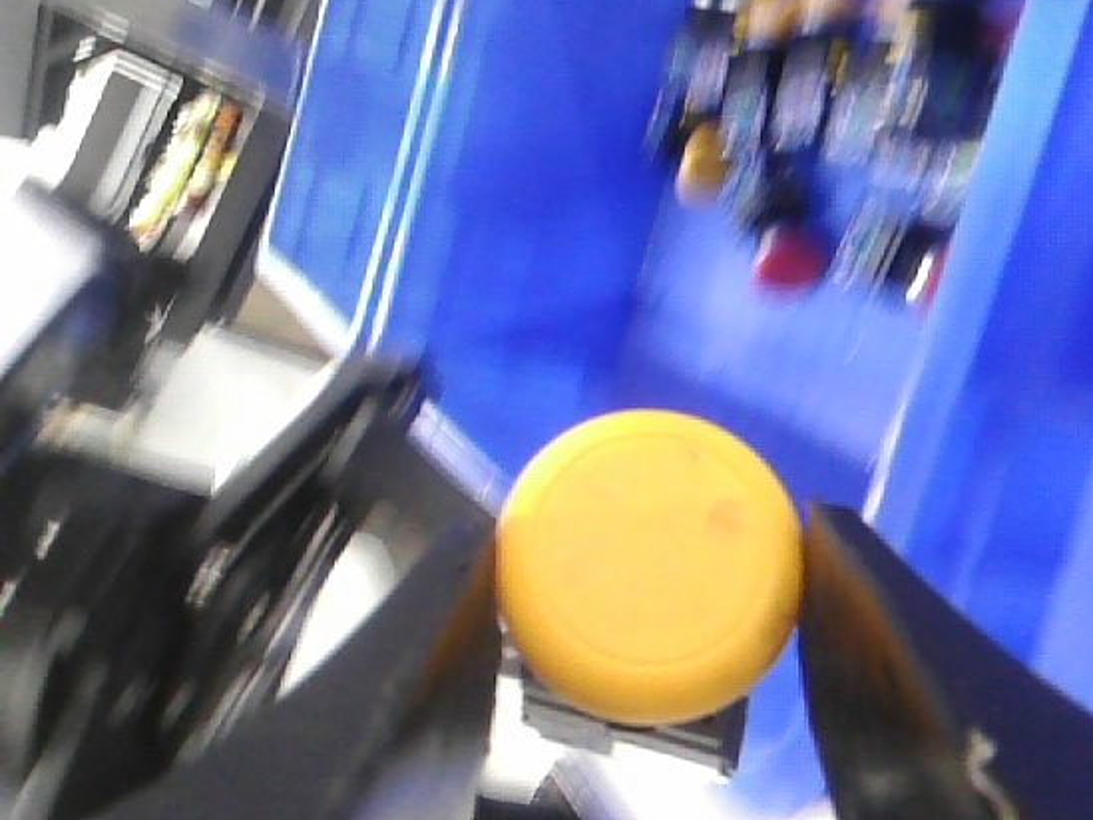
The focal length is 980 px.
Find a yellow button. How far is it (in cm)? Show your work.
Pixel: (648, 542)
Opposite edges: (649, 410), (649, 723)
Apparent size = 723 - 410 = 313 px
True size ≈ 3.7 cm
Depth = focal length × true size / apparent size = 980 × 3.7 / 313 = 11.6 cm
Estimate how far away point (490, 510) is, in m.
0.265
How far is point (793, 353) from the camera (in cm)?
50.1
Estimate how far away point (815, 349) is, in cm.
48.6
